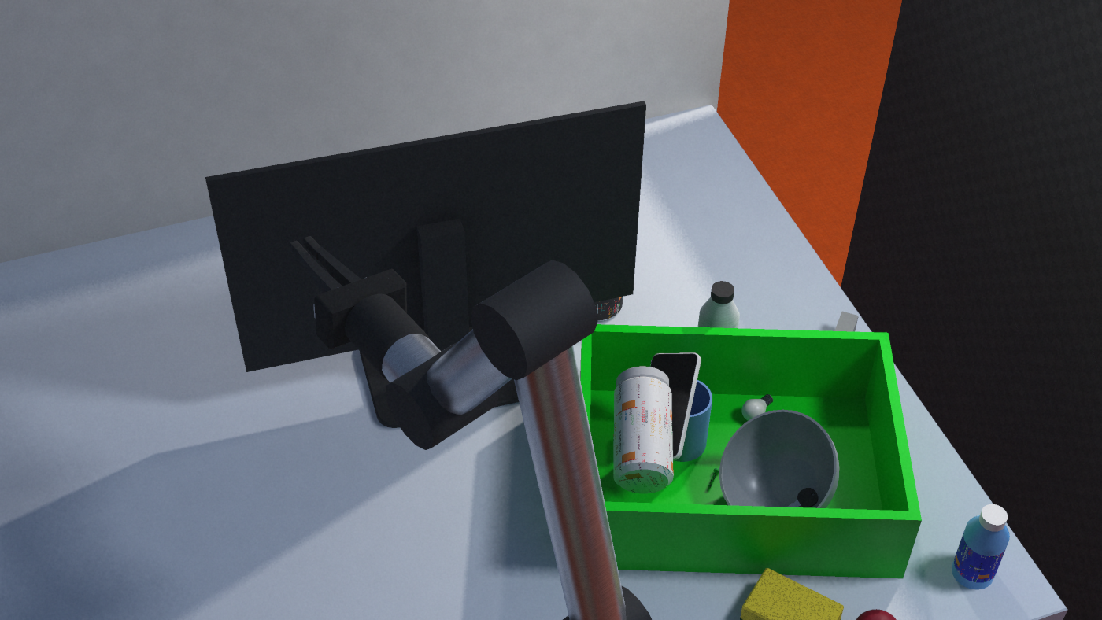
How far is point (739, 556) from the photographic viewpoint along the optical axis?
1.76 meters

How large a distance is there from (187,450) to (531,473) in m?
0.45

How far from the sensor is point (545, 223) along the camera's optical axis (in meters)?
1.86

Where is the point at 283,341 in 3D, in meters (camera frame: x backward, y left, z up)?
(-1.879, 0.344, -0.041)

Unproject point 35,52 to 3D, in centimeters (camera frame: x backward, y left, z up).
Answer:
(-193.5, 68.4, 34.2)

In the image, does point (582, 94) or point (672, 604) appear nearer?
point (672, 604)

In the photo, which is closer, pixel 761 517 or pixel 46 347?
pixel 761 517

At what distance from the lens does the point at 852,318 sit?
2036mm

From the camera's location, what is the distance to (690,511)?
1.70 meters

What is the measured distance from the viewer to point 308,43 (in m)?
2.07

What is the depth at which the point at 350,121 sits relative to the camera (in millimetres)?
2195

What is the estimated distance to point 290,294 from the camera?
1.82 meters

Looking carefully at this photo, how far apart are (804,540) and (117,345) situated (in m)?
0.98

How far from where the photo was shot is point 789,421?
183.3 cm

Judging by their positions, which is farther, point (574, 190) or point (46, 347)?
point (46, 347)

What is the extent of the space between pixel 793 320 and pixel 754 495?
33.3 cm

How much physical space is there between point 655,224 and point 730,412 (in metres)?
0.39
